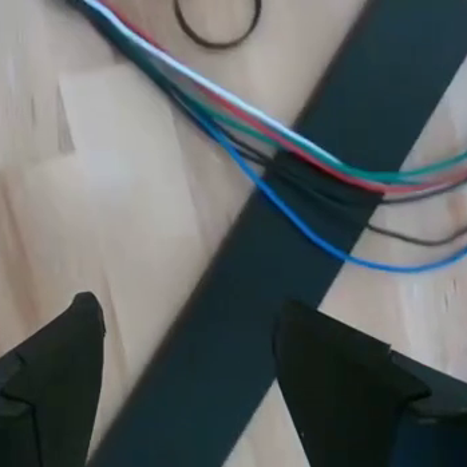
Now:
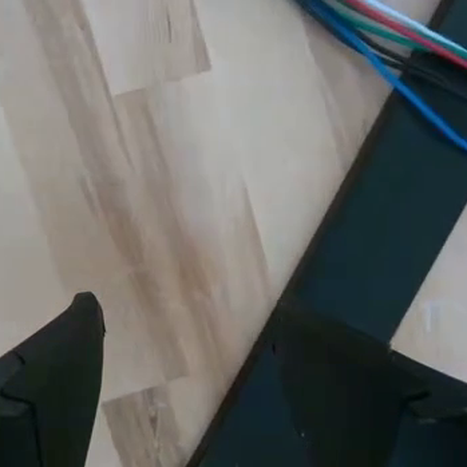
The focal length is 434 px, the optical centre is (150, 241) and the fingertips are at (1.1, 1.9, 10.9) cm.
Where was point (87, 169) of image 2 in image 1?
out of view
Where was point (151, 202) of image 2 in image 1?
[7, 284]
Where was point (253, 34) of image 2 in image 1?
[120, 121]
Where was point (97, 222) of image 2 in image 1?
out of view
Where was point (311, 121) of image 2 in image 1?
[174, 211]
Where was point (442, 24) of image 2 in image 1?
[304, 126]
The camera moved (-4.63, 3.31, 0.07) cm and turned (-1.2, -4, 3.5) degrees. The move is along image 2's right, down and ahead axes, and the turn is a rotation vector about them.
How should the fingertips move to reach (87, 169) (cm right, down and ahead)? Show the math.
In image 1: out of view, so can't triangulate
Depth ~ 17.9 cm
Right of the camera = (x - centre x) * depth / focal length = (87 - 150) * 17.9 / 434 = -2.6 cm
Down from the camera = (y - centre y) * depth / focal length = (169 - 241) * 17.9 / 434 = -3.0 cm
Offset = (right, down, depth) - fingertips = (-2.6, -3.0, 17.9) - (1.1, 1.9, 10.9) = (-3.7, -4.9, 7.0) cm
Between the fingers? no
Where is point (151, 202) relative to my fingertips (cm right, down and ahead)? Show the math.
In image 1: (7, 284)
Lens distortion: small
Without the rotation = (7, 284) rotated by (1.2, 4, -3.5) degrees = (43, 282)
Shift in x = 43 - 151 = -108 px
Pixels from centre = 43 - 150 = -107 px
Depth = (focal length * move right - pixels from centre * move ahead) / shift = (434 * (-4.63) - (-107) * 0.07) / (-108) = (-2009.42 - (-7.49)) / (-108) = -2001.93 / (-108) = 18.5 cm
Right of the camera = (x - centre x) * depth / focal length = (151 - 150) * 18.5 / 434 = 0.0 cm
Down from the camera = (y - centre y) * depth / focal length = (202 - 241) * 18.5 / 434 = -1.7 cm
Offset = (right, down, depth) - fingertips = (0.0, -1.7, 18.5) - (1.1, 1.9, 10.9) = (-1.1, -3.6, 7.6) cm
Between the fingers? no
